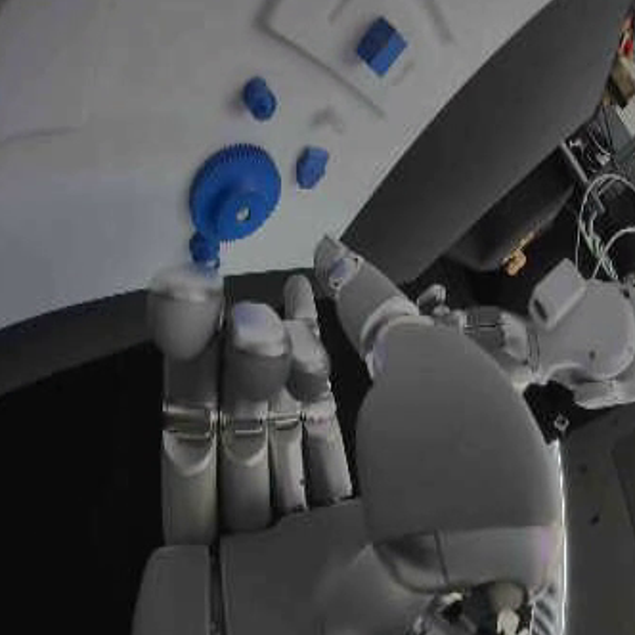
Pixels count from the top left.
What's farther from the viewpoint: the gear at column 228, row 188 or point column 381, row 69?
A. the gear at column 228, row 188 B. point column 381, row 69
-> A. the gear at column 228, row 188
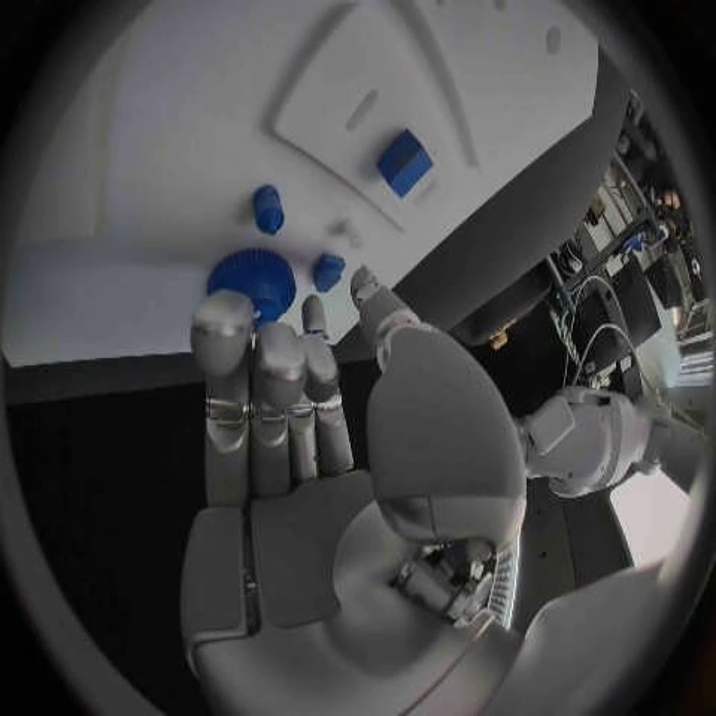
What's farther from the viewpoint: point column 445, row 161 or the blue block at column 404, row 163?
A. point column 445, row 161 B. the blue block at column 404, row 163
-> A. point column 445, row 161
